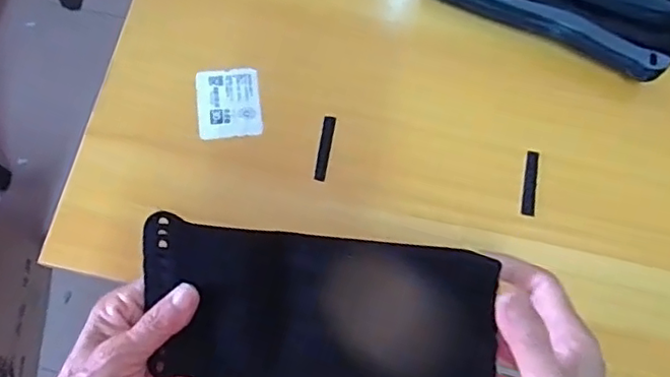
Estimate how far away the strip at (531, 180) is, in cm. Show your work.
Edges: (532, 151), (527, 217)
Actual size ≈ 5.1 cm
Apparent size = √((532 - 527)² + (217 - 151)²) = 66 px
Focal length ≈ 600 px
Depth = focal length · actual size / apparent size = 600 · 5.1 / 66 = 46.4 cm
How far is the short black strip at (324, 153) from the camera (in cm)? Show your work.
Edges: (330, 116), (318, 182)
Actual size ≈ 5.2 cm
Apparent size = √((330 - 318)² + (182 - 116)²) = 67 px
Depth = focal length · actual size / apparent size = 600 · 5.2 / 67 = 46.6 cm
